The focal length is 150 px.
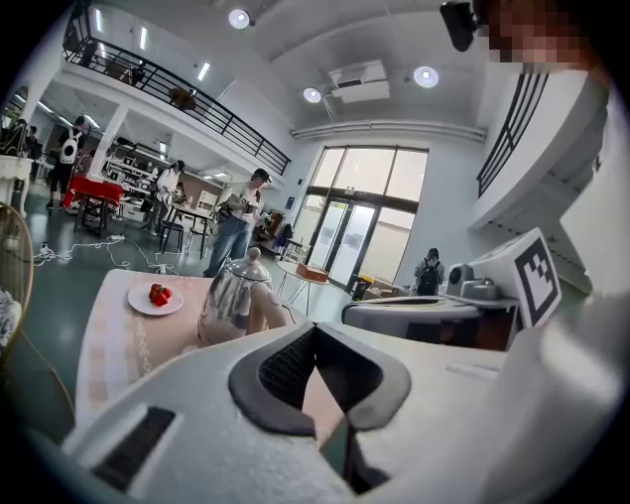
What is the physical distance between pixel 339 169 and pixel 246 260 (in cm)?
496.1

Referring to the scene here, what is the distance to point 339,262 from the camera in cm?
414.0

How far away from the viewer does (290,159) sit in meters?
5.044

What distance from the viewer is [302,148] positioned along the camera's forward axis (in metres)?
4.896

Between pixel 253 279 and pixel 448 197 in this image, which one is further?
pixel 448 197

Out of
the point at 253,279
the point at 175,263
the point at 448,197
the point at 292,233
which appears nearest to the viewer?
the point at 253,279

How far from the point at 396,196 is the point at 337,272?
2.548m

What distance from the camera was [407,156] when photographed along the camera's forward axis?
3.311 m

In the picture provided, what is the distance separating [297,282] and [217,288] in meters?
2.790

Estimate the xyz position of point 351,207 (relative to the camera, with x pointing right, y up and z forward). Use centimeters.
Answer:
(104.5, 126.0, 410.2)

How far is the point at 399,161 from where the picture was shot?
343.3 cm

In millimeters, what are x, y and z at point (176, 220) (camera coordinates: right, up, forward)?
(-4012, 893, 3366)

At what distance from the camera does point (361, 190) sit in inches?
154.33

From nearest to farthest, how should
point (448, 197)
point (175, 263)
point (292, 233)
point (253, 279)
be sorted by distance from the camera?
1. point (253, 279)
2. point (175, 263)
3. point (448, 197)
4. point (292, 233)

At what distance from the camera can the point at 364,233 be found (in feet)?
12.665

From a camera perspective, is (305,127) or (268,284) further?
(305,127)

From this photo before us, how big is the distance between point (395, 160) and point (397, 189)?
932 millimetres

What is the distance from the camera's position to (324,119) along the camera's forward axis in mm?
4209

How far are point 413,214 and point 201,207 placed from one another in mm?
8482

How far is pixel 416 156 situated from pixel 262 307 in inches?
192.07

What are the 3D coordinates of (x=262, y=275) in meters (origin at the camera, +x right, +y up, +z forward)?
(-0.100, -0.045, 0.275)

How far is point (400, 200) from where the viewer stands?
3.359 metres

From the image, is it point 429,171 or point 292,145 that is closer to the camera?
point 429,171
